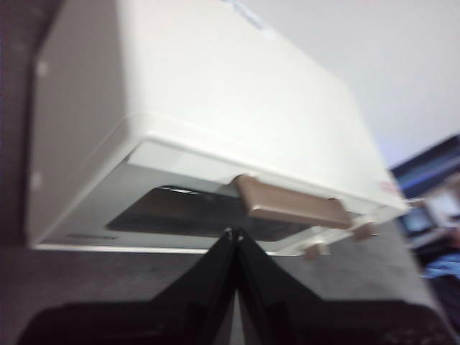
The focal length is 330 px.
Question: need to line up on the oven located at 215,93, how much each way
(in mm)
Answer: 14 millimetres left, then 45 millimetres up

Question: Project the fingertip-to-oven located at 215,93 vector onto the approach axis: how long is it? (in mm)
Answer: ~112 millimetres

